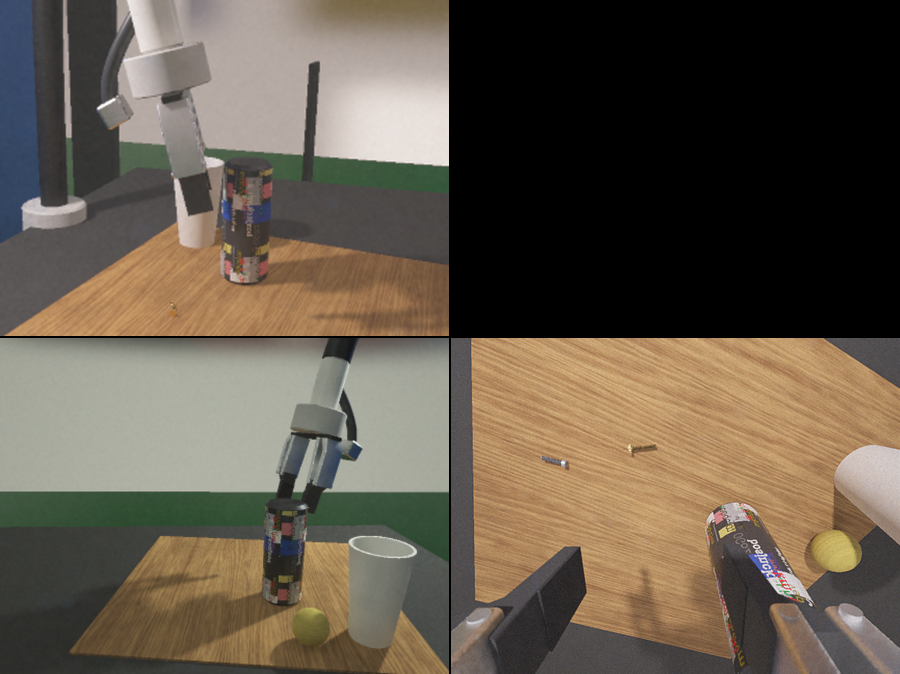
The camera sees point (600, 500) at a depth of 8.0 inches.
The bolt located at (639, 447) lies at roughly 6.9 inches from the camera.
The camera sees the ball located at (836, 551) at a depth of 7.7 inches.
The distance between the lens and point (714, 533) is 7.2 inches.
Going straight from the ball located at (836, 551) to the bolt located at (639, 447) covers 7.6 inches.
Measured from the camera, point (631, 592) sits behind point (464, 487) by 2.7 inches.
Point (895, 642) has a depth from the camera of 13.2 inches.
